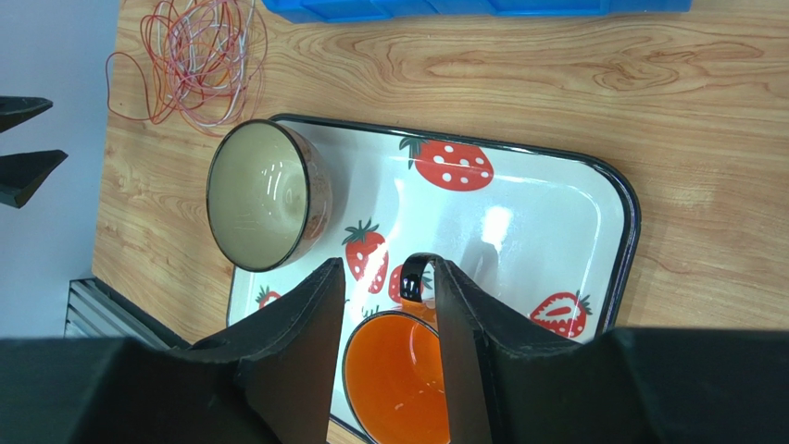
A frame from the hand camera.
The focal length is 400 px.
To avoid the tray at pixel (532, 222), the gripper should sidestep left.
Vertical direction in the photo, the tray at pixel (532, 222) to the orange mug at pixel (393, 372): down.
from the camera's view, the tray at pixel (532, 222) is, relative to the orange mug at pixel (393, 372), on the right.
